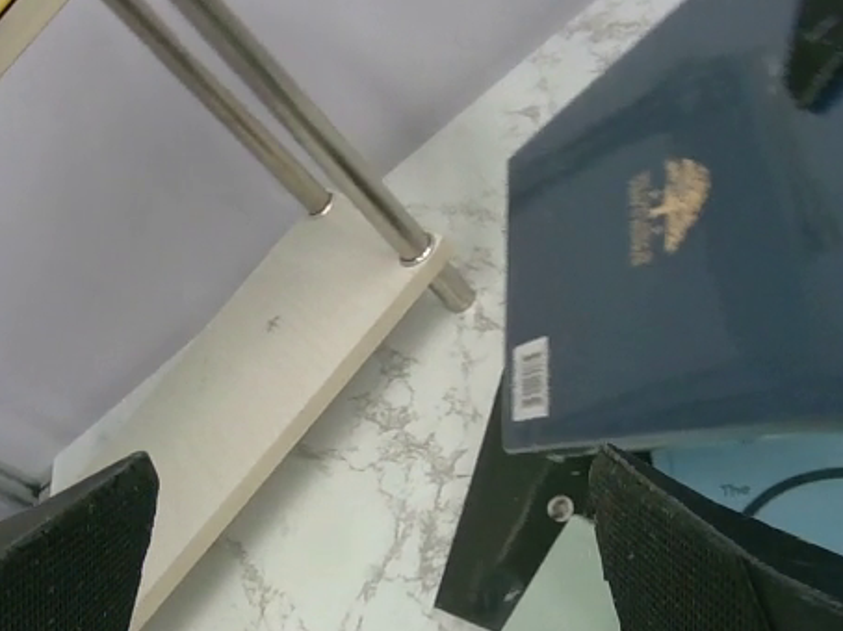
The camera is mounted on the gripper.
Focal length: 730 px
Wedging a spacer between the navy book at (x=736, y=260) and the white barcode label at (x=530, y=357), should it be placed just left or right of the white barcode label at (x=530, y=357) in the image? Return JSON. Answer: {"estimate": "right"}
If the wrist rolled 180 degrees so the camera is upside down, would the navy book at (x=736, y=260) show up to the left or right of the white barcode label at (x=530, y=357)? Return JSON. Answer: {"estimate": "left"}
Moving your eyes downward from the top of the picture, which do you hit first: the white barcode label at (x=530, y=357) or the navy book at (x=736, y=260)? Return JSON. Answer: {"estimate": "the navy book"}
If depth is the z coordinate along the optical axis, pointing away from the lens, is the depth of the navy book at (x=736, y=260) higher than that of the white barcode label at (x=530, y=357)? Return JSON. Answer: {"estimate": "no"}
